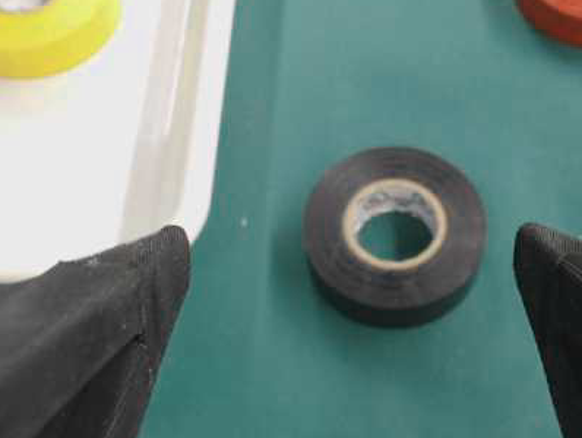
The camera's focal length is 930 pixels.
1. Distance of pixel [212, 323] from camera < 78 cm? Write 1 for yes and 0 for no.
1
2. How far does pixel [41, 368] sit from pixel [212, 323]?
Estimated: 23.6 cm.
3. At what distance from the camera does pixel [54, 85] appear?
39.4 cm from the camera.
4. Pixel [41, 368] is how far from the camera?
Its depth is about 10.4 cm.
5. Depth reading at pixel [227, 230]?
Its depth is about 35.7 cm.
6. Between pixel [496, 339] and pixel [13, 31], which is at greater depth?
It would be pixel [13, 31].
